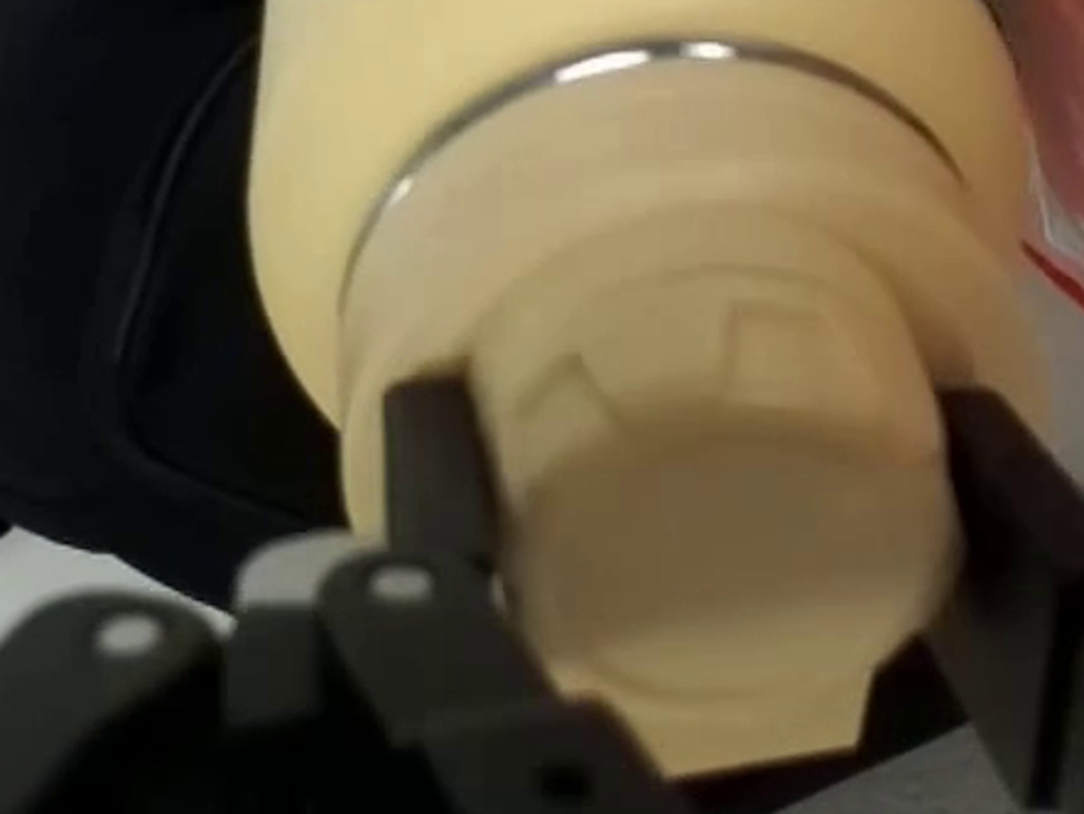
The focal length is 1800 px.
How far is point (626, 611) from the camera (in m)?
0.163
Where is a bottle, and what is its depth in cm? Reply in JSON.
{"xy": [633, 165], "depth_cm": 16.9}
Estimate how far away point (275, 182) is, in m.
0.208
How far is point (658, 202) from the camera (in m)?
0.166
